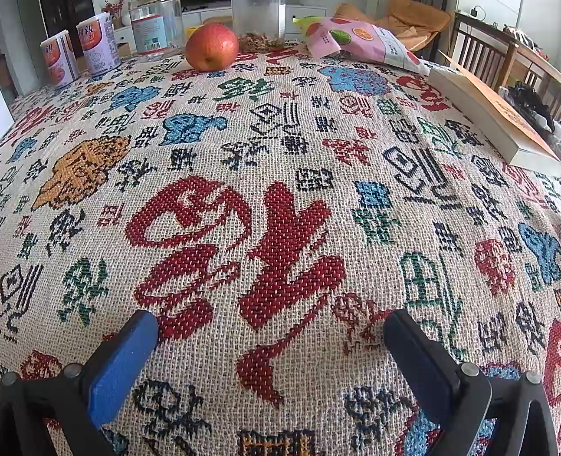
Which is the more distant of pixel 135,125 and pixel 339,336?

pixel 135,125

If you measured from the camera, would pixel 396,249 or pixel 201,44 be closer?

pixel 396,249

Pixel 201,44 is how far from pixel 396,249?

0.297 meters

